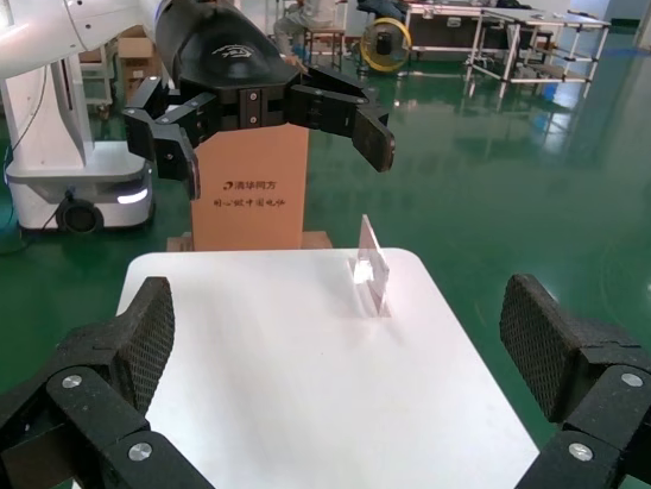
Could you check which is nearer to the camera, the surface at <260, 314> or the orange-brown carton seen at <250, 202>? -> The surface at <260, 314>, by the look of it.
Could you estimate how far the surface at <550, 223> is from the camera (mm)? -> 2485 millimeters.
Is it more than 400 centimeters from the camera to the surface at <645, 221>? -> no
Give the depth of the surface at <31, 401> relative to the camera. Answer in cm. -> About 9.5 centimeters.
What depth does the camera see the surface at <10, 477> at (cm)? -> 8.7 centimeters.
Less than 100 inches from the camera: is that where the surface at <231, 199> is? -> yes
